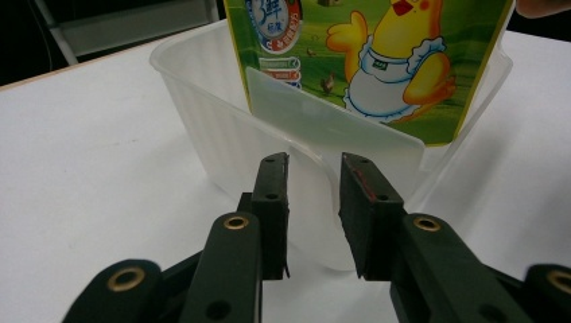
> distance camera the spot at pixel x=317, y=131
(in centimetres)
Approx. 18 cm
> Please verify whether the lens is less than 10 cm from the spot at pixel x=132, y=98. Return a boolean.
False
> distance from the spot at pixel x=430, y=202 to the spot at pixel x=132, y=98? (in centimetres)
Approx. 28 cm
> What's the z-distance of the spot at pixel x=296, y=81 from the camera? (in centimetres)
Approx. 19 cm
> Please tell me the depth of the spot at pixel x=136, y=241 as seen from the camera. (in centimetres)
Approx. 18 cm
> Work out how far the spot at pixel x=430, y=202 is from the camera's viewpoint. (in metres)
Approx. 0.20 m
